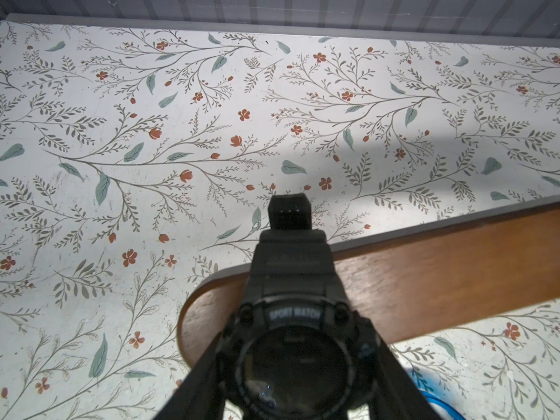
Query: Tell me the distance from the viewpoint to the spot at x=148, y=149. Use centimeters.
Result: 30.6
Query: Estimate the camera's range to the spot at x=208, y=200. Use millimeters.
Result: 284
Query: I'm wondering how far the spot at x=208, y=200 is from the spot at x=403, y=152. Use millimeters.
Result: 253
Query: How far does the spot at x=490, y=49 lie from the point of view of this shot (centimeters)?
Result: 34.9
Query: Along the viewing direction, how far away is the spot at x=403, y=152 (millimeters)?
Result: 297
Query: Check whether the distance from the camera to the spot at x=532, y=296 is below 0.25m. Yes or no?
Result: Yes.
